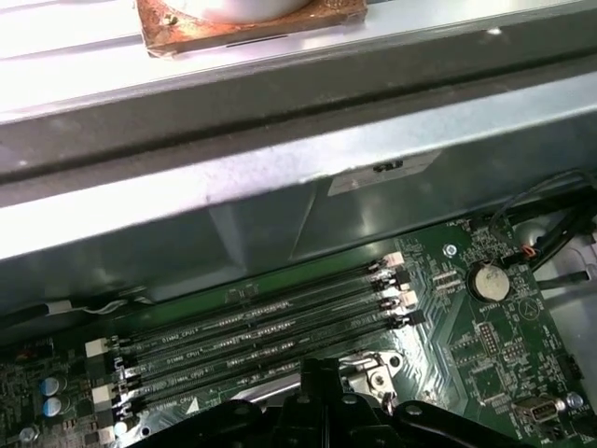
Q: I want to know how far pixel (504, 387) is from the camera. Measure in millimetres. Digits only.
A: 196
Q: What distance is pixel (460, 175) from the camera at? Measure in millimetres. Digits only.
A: 127
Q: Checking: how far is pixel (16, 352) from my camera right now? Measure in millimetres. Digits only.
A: 179
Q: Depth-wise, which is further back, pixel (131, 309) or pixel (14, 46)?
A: pixel (14, 46)
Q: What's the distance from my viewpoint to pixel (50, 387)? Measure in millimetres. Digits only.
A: 169
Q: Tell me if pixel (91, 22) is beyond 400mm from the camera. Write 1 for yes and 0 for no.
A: 0
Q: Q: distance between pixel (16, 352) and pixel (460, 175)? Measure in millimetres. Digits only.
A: 216
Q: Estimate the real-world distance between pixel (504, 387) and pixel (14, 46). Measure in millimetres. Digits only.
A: 367
